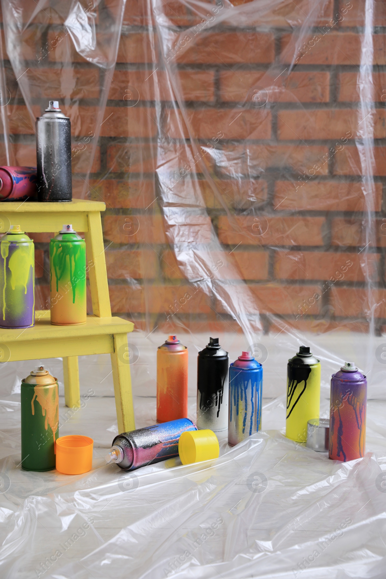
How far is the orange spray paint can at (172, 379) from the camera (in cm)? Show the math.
Edge pixels: (172, 335), (172, 420)
True span ≈ 17.5 cm
Span in the image = 420 - 335 = 85 px
Focal length ≈ 1430 px
Depth = focal length * true span / span in the image = 1430 * 17.5 / 85 = 294.4 cm
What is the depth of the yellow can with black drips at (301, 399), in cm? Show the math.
Edge pixels: (304, 346), (301, 442)
True span ≈ 19.0 cm
Span in the image = sqrt((304 - 301)^2 + (442 - 346)^2) = 96 px
Depth = focal length * true span / span in the image = 1430 * 19.0 / 96 = 283.0 cm
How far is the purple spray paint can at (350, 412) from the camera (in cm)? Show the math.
Edge pixels: (349, 362), (346, 461)
True span ≈ 18.9 cm
Span in the image = sqrt((349 - 346)^2 + (461 - 362)^2) = 99 px
Depth = focal length * true span / span in the image = 1430 * 18.9 / 99 = 273.0 cm
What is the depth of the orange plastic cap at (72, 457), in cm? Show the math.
Edge pixels: (74, 434), (74, 474)
True span ≈ 7.5 cm
Span in the image = 474 - 434 = 40 px
Depth = focal length * true span / span in the image = 1430 * 7.5 / 40 = 268.1 cm
